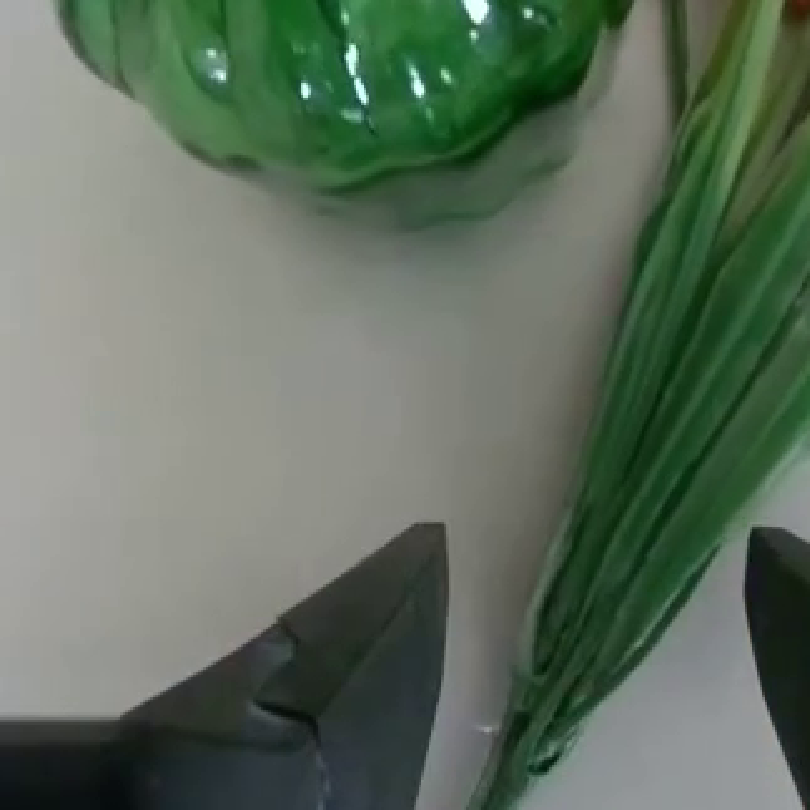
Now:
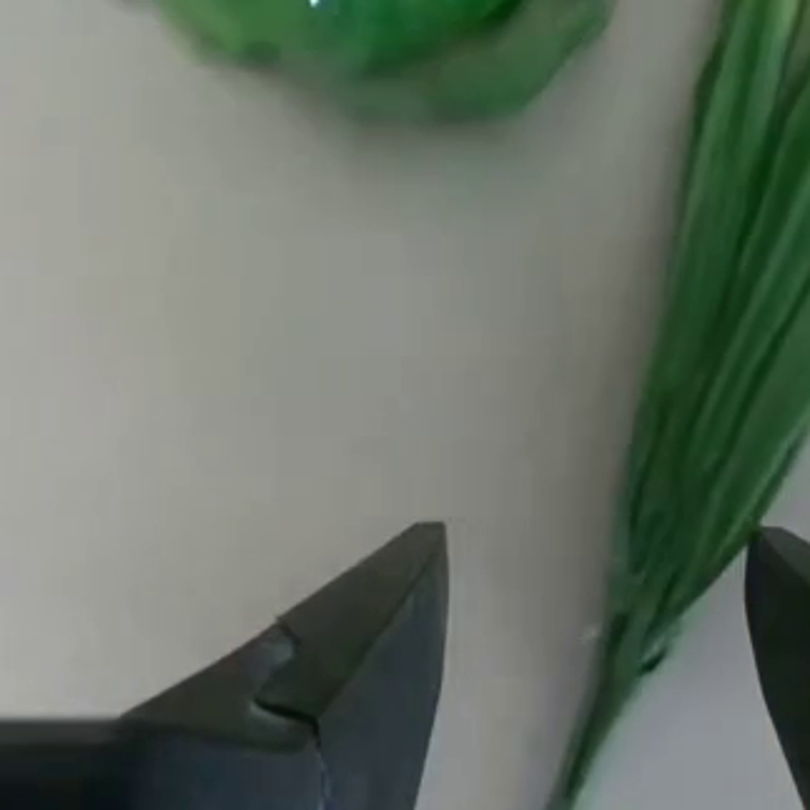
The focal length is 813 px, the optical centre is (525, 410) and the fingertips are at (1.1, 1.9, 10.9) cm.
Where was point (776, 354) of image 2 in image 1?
[687, 485]
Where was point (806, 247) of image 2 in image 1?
[722, 392]
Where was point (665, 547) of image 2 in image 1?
[571, 652]
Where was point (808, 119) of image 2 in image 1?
[736, 277]
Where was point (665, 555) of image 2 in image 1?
[571, 659]
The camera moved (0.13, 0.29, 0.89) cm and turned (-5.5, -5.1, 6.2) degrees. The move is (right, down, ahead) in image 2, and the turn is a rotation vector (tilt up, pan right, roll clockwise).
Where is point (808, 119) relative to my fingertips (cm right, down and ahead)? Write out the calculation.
Same point in image 1: (736, 277)
Lens distortion: small
Without the rotation = (736, 277) rotated by (5.5, 5.1, -6.2) degrees = (800, 163)
Shift in y = 163 - 119 = 44 px
Pixels from centre = 163 - 410 = -247 px
Depth = (focal length * move down - pixels from centre * move ahead) / shift = (813 * 0.29 - (-247) * 0.89) / 44 = (235.77 - (-219.83)) / 44 = 455.6 / 44 = 10.4 cm
Right of the camera = (x - centre x) * depth / focal length = (808 - 525) * 10.4 / 813 = 3.6 cm
Down from the camera = (y - centre y) * depth / focal length = (119 - 410) * 10.4 / 813 = -3.7 cm
Offset = (right, down, depth) - fingertips = (3.6, -3.7, 10.4) - (1.1, 1.9, 10.9) = (2.5, -5.6, -0.5) cm
If I closed now, would that point be between the fingertips? no
